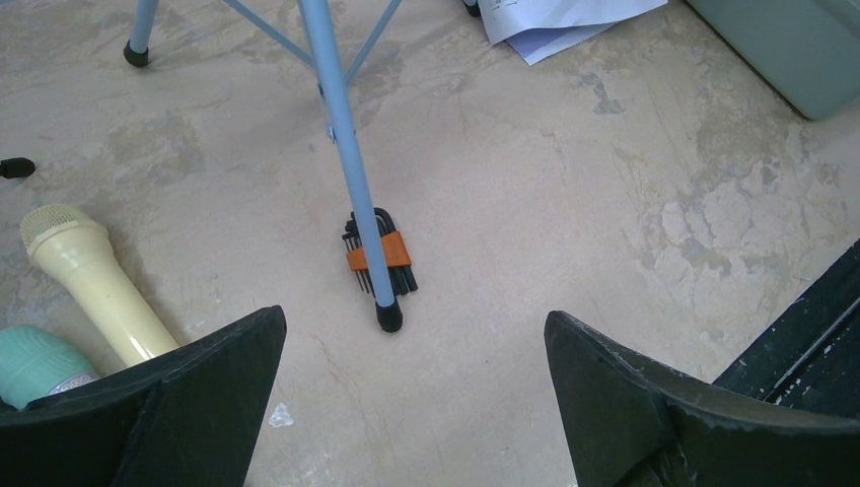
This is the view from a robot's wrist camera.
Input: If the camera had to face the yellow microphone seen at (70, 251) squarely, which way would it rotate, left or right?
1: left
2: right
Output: 1
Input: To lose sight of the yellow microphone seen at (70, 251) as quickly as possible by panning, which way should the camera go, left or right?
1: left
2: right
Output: 2
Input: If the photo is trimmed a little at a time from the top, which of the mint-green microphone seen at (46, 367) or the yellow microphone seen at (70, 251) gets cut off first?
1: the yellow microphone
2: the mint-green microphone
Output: 1
